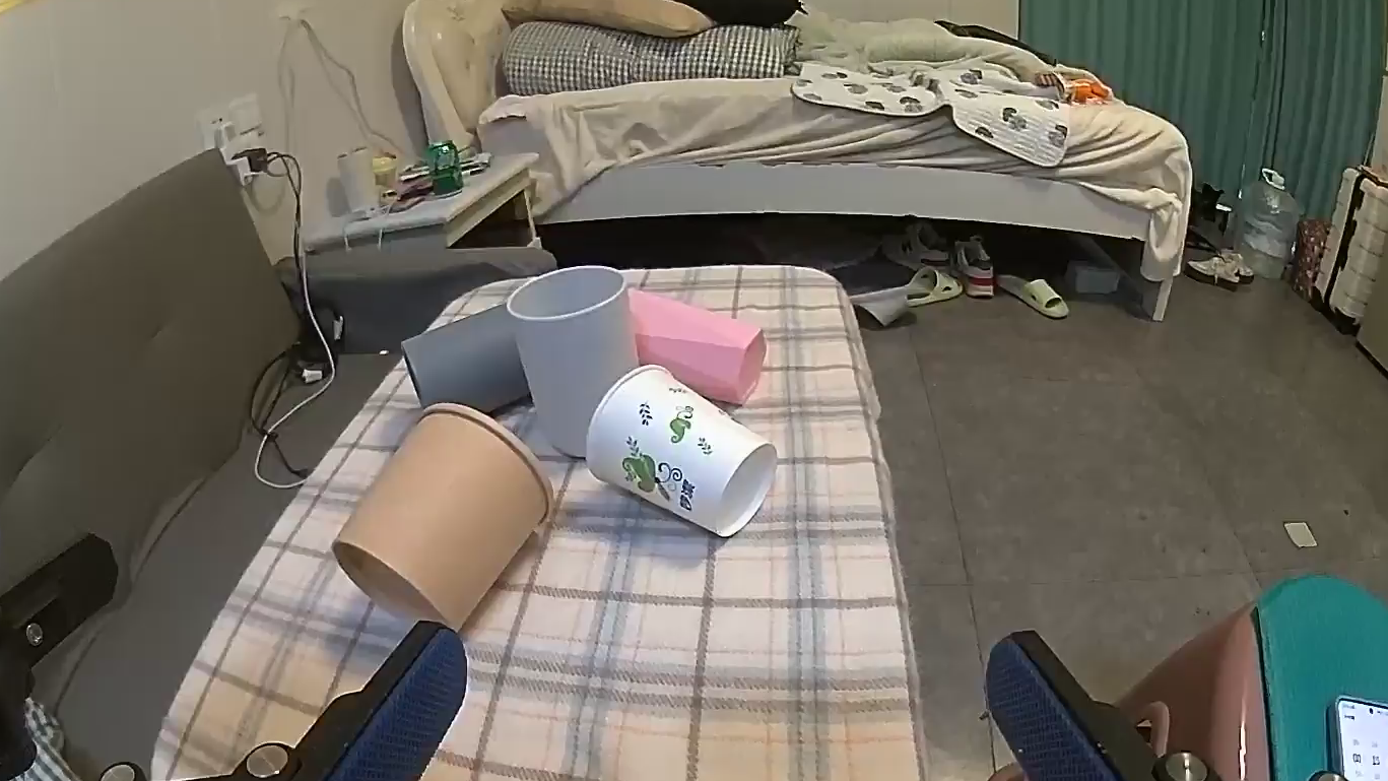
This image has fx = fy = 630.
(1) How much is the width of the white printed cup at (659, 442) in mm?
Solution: 58mm
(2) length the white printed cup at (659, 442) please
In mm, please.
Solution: 100mm
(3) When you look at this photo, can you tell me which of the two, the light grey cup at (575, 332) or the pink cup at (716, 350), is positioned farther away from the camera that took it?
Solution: the pink cup
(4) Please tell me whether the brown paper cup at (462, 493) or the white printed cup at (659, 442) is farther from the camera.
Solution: the white printed cup
